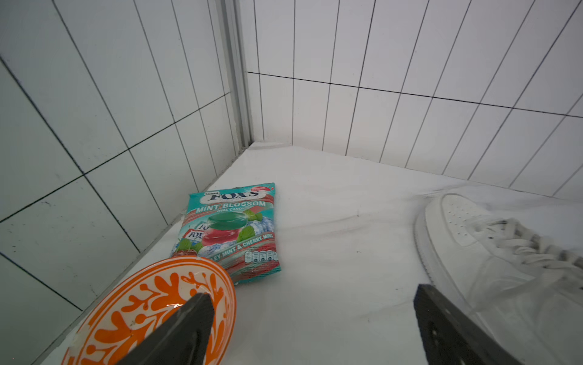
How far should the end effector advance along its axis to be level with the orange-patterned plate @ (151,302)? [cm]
roughly 5.7 cm

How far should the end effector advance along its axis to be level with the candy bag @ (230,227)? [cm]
roughly 14.2 cm

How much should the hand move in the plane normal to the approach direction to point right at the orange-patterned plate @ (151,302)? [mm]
left: 136 mm, then down: 85 mm

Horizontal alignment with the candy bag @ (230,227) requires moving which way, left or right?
left

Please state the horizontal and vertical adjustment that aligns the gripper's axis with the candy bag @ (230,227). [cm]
left: 8.9 cm, then down: 7.3 cm

